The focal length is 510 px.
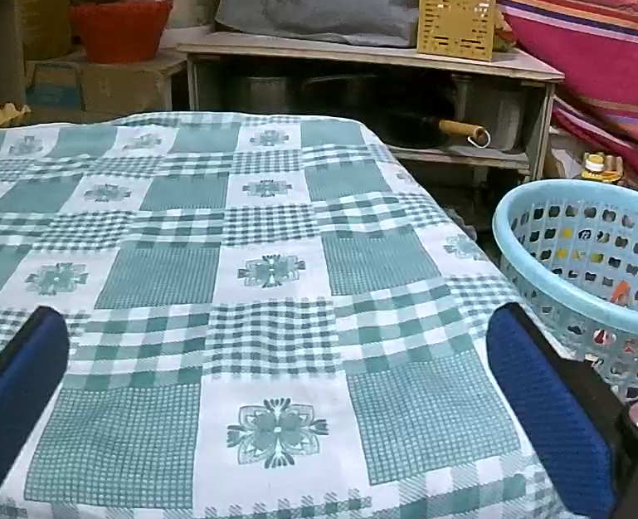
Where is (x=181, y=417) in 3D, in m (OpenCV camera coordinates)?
(-0.068, 0.083, 0.249)

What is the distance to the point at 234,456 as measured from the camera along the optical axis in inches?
9.10

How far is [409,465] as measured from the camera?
0.758ft

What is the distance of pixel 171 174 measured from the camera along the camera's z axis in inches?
20.82

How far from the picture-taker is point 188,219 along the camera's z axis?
441mm

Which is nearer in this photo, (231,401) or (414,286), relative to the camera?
(231,401)

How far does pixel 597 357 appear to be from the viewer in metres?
0.330

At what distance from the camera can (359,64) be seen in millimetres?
1094

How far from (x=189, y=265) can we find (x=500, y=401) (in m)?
0.238

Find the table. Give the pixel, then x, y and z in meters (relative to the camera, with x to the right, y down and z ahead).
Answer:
(149,211), at (-0.154, -0.041, 0.448)

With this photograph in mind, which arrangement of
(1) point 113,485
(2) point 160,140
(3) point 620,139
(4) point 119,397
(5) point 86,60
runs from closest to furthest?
(1) point 113,485 < (4) point 119,397 < (2) point 160,140 < (5) point 86,60 < (3) point 620,139

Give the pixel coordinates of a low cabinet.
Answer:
(373, 61)

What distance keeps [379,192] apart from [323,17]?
0.657 meters

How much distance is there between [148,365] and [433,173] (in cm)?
104.5

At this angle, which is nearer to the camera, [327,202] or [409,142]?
[327,202]

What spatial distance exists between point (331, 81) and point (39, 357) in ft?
3.763

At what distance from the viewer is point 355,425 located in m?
0.253

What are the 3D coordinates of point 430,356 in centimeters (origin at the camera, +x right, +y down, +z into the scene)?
(6.6, 5.9, 29.9)

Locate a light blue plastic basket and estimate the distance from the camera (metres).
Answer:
(622, 286), 0.498 metres

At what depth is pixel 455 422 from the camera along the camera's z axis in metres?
0.252
